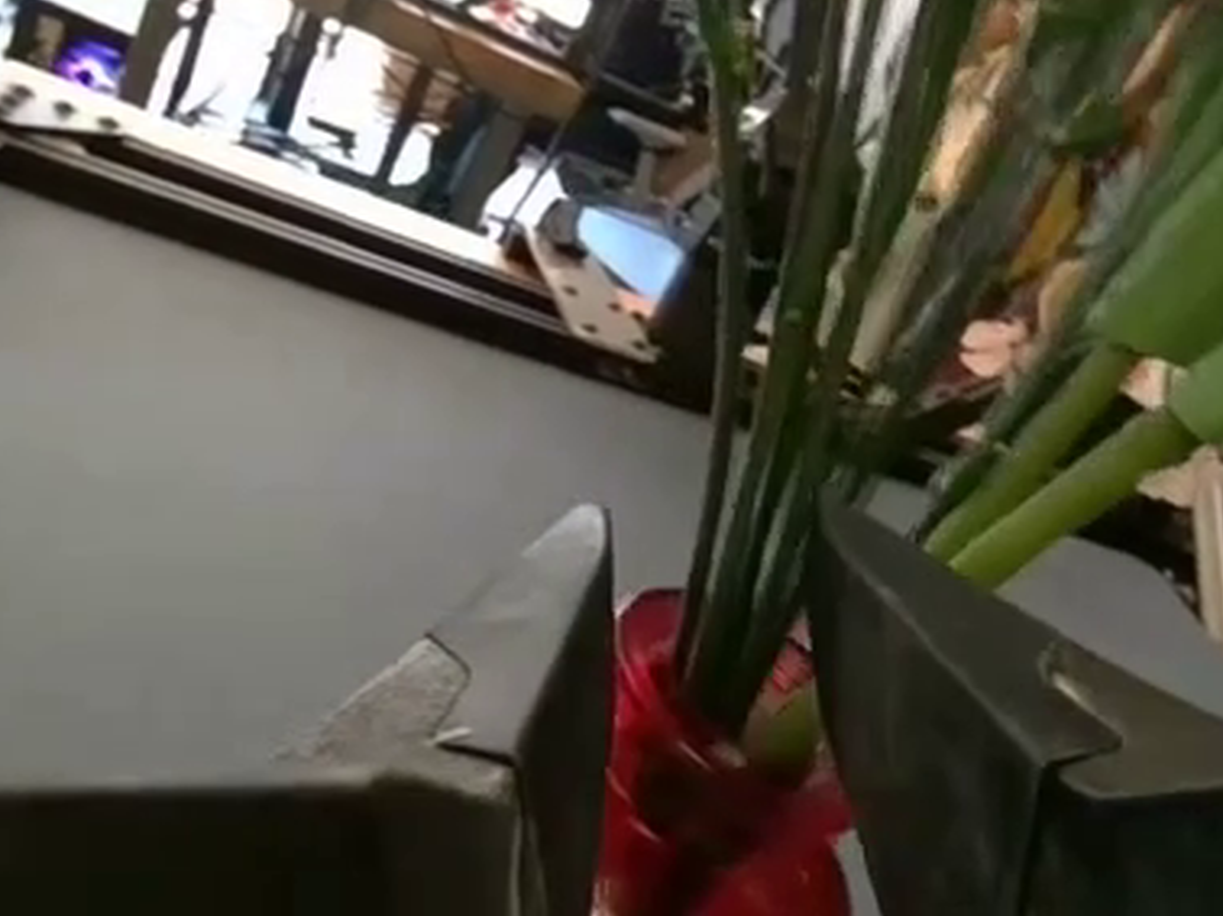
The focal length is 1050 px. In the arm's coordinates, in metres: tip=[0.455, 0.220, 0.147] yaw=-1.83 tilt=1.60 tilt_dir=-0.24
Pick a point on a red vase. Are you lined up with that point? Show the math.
Red vase: at (716, 849)
Where the gripper would land, going straight down: (625, 729)
Gap right in the picture ~ 0.014 m
Gap up in the picture ~ -0.005 m
Picture right, in the arm's axes = (cos(yaw), sin(yaw)) = (cos(-1.83), sin(-1.83)) = (-0.256, -0.967)
Picture up, in the arm's axes = (-sin(yaw), cos(yaw)) = (0.967, -0.256)
Move = gap right * picture right + gap up * picture up = 0.014 * (-0.256, -0.967) + (-0.005) * (0.967, -0.256) = (-0.008, -0.012) m
Goal = tip + move = (0.455, 0.220) + (-0.008, -0.012) = (0.447, 0.208) m
Length of the move = sqrt((-0.008)**2 + (-0.012)**2) = 0.014 m
Lined up (within 0.02 m)? 0.014 < 0.02, so yes
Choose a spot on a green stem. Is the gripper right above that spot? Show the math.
Green stem: at (1156, 445)
Where the gripper would land, going straight down: (625, 729)
Gap right in the picture ~ 0.031 m
Gap up in the picture ~ -0.007 m (as if seen from straight overhead; perspective puts the point's pixel above the landing spot)
Picture right, in the arm's axes = (cos(yaw), sin(yaw)) = (cos(-1.83), sin(-1.83)) = (-0.256, -0.967)
Picture up, in the arm's axes = (-sin(yaw), cos(yaw)) = (0.967, -0.256)
Move = gap right * picture right + gap up * picture up = 0.031 * (-0.256, -0.967) + (-0.007) * (0.967, -0.256) = (-0.015, -0.028) m
Goal = tip + move = (0.455, 0.220) + (-0.015, -0.028) = (0.440, 0.192) m
Length of the move = sqrt((-0.015)**2 + (-0.028)**2) = 0.032 m
Lined up (within 0.02 m)? 0.032 >= 0.02, so no
